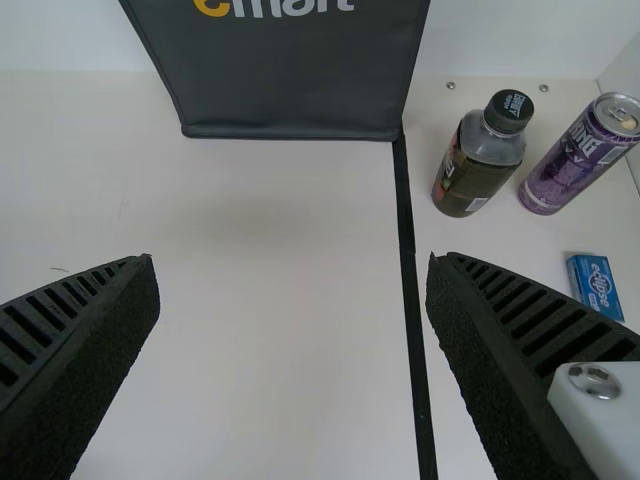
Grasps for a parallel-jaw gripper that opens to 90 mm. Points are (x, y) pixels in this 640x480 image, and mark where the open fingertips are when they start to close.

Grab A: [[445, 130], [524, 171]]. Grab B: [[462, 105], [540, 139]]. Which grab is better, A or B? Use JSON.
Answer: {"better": "B", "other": "slips"}

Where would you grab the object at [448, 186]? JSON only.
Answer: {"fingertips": [[459, 110], [537, 148]]}

